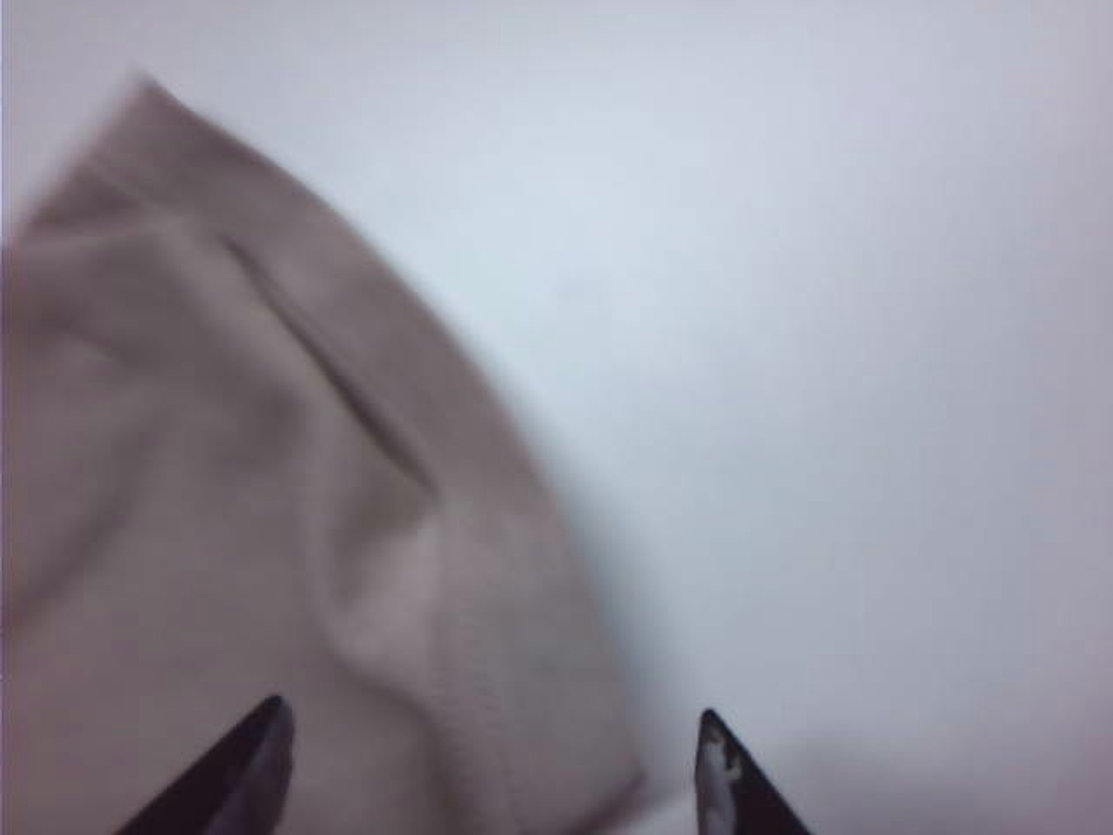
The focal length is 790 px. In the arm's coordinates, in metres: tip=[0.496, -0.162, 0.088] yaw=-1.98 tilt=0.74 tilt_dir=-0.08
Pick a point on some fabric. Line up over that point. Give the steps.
Fabric: at (272, 491)
Spot straight below the gripper: (600, 657)
Gap right in the picture ≈ -0.073 m
Gap up in the picture ≈ 0.030 m
Picture right, in the arm's axes = (cos(yaw), sin(yaw)) = (cos(-1.98), sin(-1.98)) = (-0.398, -0.917)
Picture up, in the arm's axes = (-sin(yaw), cos(yaw)) = (0.917, -0.398)
Move = gap right × picture right + gap up × picture up = -0.073 × (-0.398, -0.917) + 0.030 × (0.917, -0.398) = (0.057, 0.055) m
Goal = tip + move = (0.496, -0.162) + (0.057, 0.055) = (0.553, -0.107) m
Length of the move = √(0.057² + 0.055²) = 0.079 m
Lined up to begin with (within 0.02 m)? 0.079 ≥ 0.02, so no
